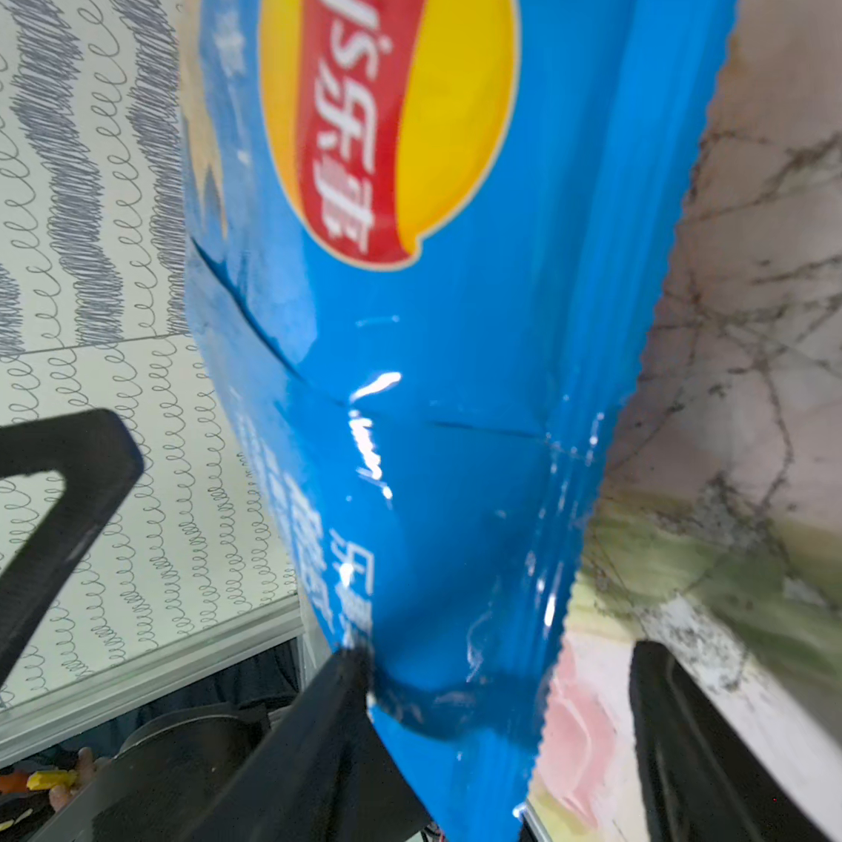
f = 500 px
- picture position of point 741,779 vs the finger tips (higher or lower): lower
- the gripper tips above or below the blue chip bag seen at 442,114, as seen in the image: below
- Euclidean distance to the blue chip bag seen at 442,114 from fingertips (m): 0.09
